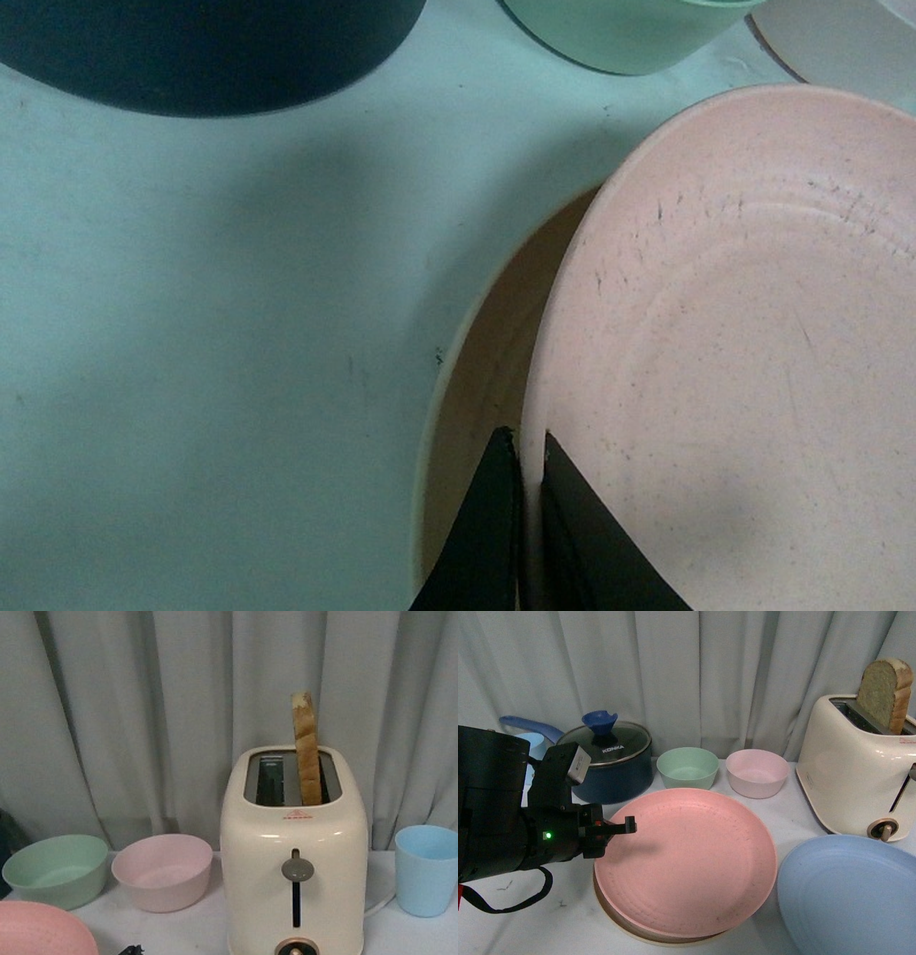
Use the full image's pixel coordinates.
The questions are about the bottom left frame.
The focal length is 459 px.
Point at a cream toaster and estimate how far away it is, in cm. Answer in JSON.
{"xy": [295, 876], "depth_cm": 34.1}
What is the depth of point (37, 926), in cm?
47.0
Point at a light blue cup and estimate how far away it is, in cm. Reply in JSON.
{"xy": [431, 869], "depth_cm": 46.4}
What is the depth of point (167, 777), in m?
0.571
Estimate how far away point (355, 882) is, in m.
0.379
